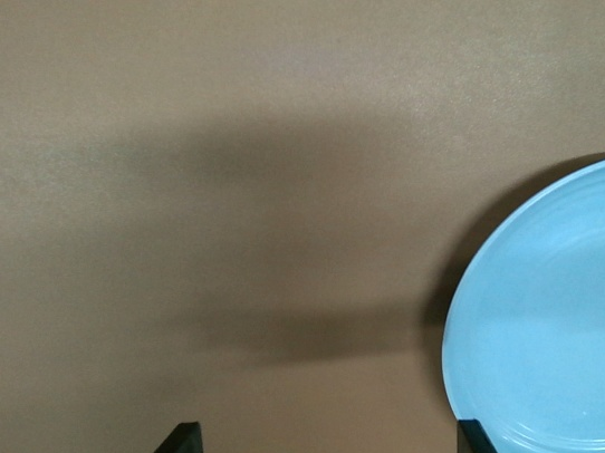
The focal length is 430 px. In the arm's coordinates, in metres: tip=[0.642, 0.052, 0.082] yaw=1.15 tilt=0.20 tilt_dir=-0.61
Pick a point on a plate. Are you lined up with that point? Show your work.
Plate: pixel (578, 348)
Spot straight below the gripper: (344, 328)
Offset right in the picture: about 0.132 m
Offset up in the picture: about -0.011 m
Picture right, in the arm's axes = (cos(yaw), sin(yaw)) = (cos(1.15), sin(1.15)) = (0.408, 0.913)
Picture up, in the arm's axes = (-sin(yaw), cos(yaw)) = (-0.913, 0.408)
Move = offset right * picture right + offset up * picture up = 0.132 * (0.408, 0.913) + (-0.011) * (-0.913, 0.408) = (0.064, 0.116) m
Goal = tip + move = (0.642, 0.052) + (0.064, 0.116) = (0.706, 0.168) m
Length of the move = sqrt(0.064^2 + 0.116^2) = 0.132 m
Lined up (within 0.02 m)? 0.132 >= 0.02, so no
